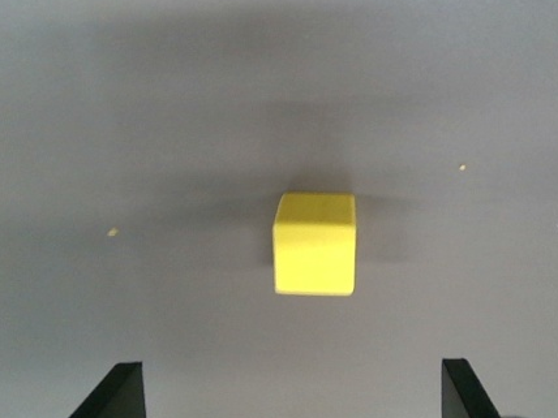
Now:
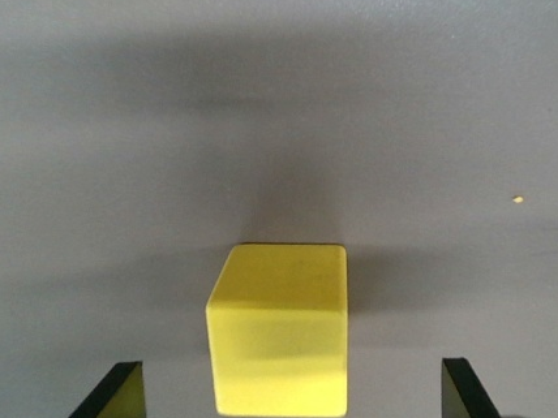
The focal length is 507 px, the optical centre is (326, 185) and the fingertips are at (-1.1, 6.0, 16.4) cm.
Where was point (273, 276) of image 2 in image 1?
[311, 209]
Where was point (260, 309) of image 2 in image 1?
[304, 226]
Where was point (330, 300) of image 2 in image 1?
[346, 221]
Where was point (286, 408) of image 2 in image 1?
[317, 287]
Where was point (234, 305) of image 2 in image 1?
[289, 223]
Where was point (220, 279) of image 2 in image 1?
[279, 210]
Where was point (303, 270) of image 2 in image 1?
[328, 206]
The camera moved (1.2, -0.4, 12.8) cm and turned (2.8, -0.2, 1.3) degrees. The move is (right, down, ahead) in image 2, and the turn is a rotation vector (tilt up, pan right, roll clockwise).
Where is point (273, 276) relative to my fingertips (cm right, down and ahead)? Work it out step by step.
In image 1: (311, 209)
Lens distortion: small
Without the rotation = (311, 209) rotated by (-2.8, 0.2, -1.3) degrees = (314, 234)
Parallax in y = 234 - 276 = -42 px
Pixels from centre = 234 - 185 = 49 px
Depth = (focal length × move down - pixels from centre × move ahead) / parallax = (507 × (-0.4) - 49 × 12.8) / (-42) = (-202.8 - 627.2) / (-42) = -830 / (-42) = 19.8 cm
Right of the camera = (x - centre x) × depth / focal length = (273 - 326) × 19.8 / 507 = -2.1 cm
Down from the camera = (y - centre y) × depth / focal length = (276 - 185) × 19.8 / 507 = 3.6 cm
From the fingertips = (right, down, depth) - fingertips = (-2.1, 3.6, 19.8) - (-1.1, 6.0, 16.4) = (-1.0, -2.4, 3.4) cm
Between the fingers? no
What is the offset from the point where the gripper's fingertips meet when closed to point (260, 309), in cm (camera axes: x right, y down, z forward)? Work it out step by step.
In image 1: (304, 226)
Lens distortion: small
Without the rotation = (304, 226) rotated by (-2.8, 0.2, -1.3) degrees = (307, 252)
Parallax in y = 252 - 309 = -57 px
Pixels from centre = 252 - 185 = 67 px
Depth = (focal length × move down - pixels from centre × move ahead) / parallax = (507 × (-0.4) - 67 × 12.8) / (-57) = (-202.8 - 857.6) / (-57) = -1060.4 / (-57) = 18.6 cm
Right of the camera = (x - centre x) × depth / focal length = (260 - 326) × 18.6 / 507 = -2.4 cm
Down from the camera = (y - centre y) × depth / focal length = (309 - 185) × 18.6 / 507 = 4.5 cm
From the fingertips = (right, down, depth) - fingertips = (-2.4, 4.5, 18.6) - (-1.1, 6.0, 16.4) = (-1.3, -1.5, 2.2) cm
Between the fingers? no
